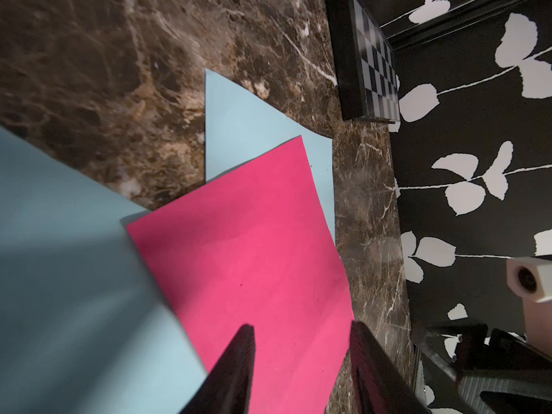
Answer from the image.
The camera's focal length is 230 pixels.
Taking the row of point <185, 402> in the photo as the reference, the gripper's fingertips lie above it.
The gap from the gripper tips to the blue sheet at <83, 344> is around 75 millimeters.
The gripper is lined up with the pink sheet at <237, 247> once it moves 36 millimeters to the left and 4 millimeters up.
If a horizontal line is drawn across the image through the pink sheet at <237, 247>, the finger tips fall below it.
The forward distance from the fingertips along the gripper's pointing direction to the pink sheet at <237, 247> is 47 millimeters.
